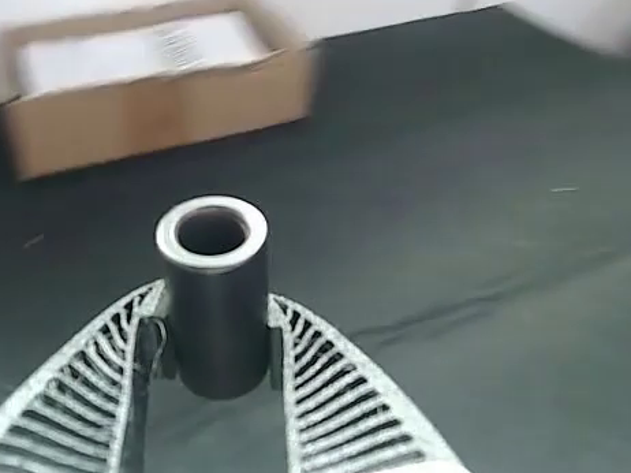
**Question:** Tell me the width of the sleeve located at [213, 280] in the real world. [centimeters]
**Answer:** Around 1.9 centimeters, I'd say.

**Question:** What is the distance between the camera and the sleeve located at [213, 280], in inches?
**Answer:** Estimated at 4.1 inches.

